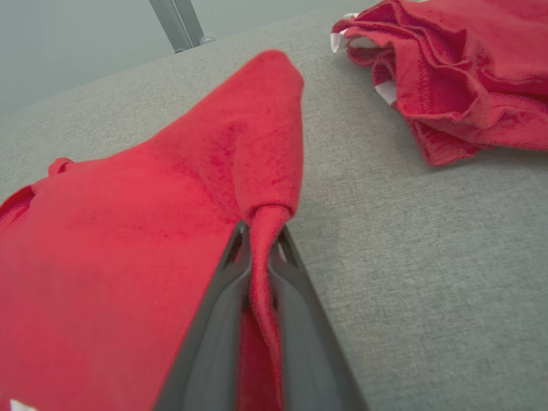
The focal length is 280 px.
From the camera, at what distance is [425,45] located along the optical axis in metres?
0.146

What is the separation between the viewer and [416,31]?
153 millimetres

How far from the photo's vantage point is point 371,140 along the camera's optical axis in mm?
190

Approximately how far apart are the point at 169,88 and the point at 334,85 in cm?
15.6

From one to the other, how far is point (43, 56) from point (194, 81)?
0.471m

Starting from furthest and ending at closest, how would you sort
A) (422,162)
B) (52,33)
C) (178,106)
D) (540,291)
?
(52,33) → (178,106) → (422,162) → (540,291)

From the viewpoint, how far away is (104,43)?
19.56 inches

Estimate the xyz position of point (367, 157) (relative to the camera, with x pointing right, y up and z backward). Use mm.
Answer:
(59, 31, -184)

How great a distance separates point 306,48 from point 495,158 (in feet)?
0.582

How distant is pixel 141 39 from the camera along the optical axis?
50.5 centimetres

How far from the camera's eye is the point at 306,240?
0.162 m

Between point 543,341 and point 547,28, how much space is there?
15.9 cm

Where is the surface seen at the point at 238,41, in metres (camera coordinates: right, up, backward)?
(-0.038, 0.173, -0.292)

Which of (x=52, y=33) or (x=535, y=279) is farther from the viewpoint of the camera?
(x=52, y=33)

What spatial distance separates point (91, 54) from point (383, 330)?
658mm

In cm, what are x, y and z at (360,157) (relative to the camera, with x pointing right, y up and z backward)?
(5.5, 3.1, -18.5)

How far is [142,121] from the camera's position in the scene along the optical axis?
0.791 feet

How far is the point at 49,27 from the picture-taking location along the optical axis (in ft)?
1.493

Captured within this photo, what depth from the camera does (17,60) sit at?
0.490 metres

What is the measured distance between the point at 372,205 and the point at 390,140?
50 mm

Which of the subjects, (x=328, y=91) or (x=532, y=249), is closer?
(x=532, y=249)

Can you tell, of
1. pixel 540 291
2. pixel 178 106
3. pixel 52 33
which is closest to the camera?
pixel 540 291
